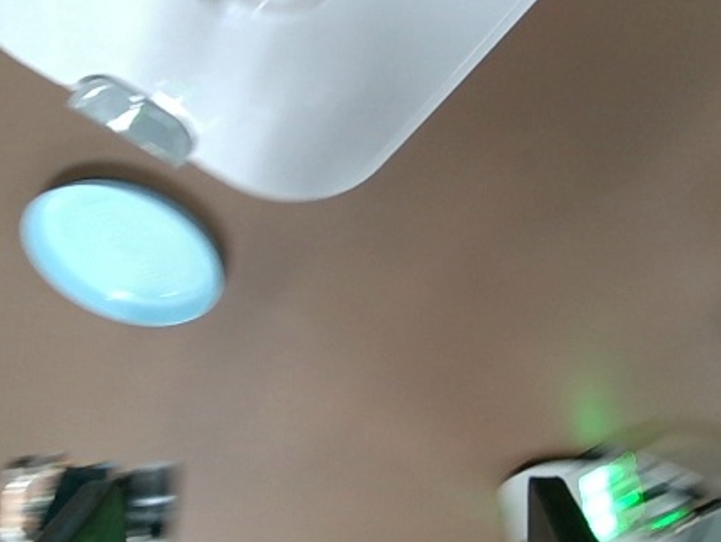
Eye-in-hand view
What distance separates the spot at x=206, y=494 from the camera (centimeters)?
Around 105.2 cm.
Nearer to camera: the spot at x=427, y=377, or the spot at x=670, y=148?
The spot at x=670, y=148.
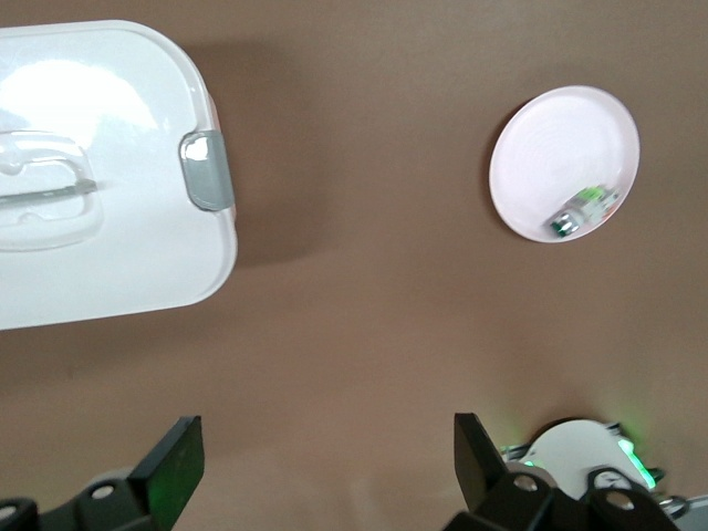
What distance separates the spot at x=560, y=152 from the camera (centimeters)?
Around 52.5 cm.
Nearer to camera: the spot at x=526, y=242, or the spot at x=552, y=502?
The spot at x=552, y=502.
